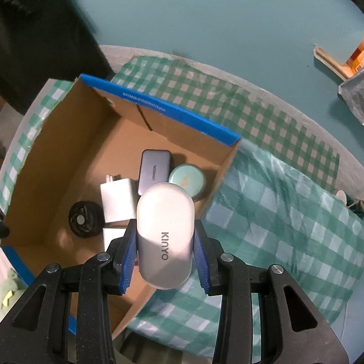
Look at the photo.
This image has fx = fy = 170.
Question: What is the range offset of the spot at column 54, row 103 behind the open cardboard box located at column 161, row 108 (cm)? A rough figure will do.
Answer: 13 centimeters.

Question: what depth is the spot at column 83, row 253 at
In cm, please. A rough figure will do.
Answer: 25 centimeters.

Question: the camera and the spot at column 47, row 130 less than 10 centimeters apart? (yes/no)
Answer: No.

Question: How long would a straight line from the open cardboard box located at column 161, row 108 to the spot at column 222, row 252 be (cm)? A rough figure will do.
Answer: 15 centimeters.

